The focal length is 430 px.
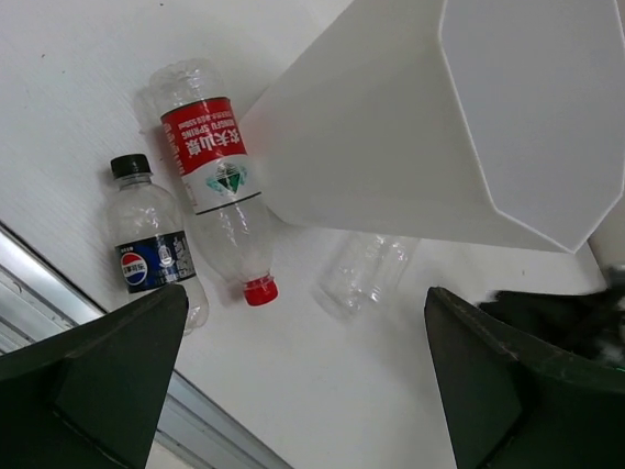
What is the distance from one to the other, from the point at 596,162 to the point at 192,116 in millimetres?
318

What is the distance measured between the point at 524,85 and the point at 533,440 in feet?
1.129

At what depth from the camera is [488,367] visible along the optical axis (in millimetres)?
92

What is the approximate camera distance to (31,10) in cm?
35.1

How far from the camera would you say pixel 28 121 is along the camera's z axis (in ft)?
1.141

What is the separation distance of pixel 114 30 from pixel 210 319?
0.910 ft

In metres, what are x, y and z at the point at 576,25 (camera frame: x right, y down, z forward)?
(0.196, -0.155, 0.319)

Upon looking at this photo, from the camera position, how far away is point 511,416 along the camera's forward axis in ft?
0.266

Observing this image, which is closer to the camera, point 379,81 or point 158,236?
point 379,81

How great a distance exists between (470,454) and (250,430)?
388mm

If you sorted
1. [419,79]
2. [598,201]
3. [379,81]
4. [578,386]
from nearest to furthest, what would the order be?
1. [578,386]
2. [419,79]
3. [379,81]
4. [598,201]

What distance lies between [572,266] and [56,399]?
0.955 metres

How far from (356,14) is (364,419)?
451 millimetres

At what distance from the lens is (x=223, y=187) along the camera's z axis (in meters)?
0.376

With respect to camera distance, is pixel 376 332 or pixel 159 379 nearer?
pixel 159 379

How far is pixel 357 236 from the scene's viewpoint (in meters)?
0.534

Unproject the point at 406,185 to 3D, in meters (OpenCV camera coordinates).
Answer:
(0.055, -0.029, 0.254)

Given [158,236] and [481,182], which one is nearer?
[481,182]

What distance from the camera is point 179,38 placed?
16.43 inches

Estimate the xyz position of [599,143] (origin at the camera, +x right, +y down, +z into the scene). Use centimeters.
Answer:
(21.3, -6.8, 31.6)

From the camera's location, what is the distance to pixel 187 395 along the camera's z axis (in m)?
0.411

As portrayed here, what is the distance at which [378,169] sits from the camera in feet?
0.869

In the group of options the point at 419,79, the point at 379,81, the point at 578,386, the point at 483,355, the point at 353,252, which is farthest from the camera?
the point at 353,252
